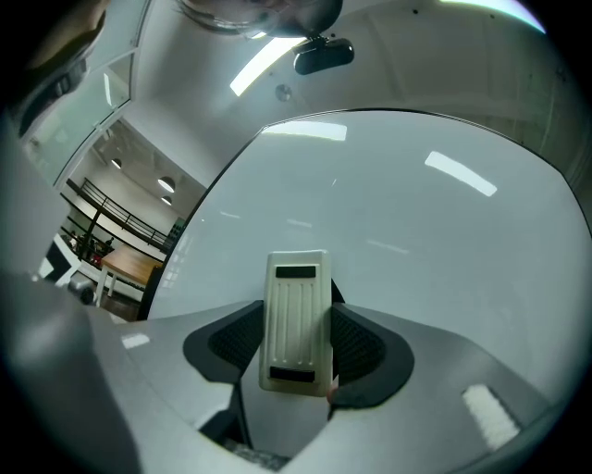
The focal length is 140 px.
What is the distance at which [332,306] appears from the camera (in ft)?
0.30

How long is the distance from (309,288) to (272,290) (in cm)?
2.8

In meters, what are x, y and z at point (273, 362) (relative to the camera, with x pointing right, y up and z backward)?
(-0.018, -0.093, -0.080)

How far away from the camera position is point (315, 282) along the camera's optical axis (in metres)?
0.10

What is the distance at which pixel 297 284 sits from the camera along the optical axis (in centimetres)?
10.0

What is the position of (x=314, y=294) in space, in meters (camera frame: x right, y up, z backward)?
(0.012, -0.044, -0.096)

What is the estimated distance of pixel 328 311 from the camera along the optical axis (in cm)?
9.3

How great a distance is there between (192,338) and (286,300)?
0.07 m

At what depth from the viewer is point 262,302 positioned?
98mm

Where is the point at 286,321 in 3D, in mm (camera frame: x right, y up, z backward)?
(-9, -64, -94)

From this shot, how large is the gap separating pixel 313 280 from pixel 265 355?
6.8 centimetres

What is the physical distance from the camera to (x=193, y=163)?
6.894 feet

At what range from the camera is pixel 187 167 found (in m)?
2.03

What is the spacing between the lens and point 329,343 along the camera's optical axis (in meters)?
0.08

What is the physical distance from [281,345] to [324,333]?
32mm

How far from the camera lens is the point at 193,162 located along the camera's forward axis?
2.10 m
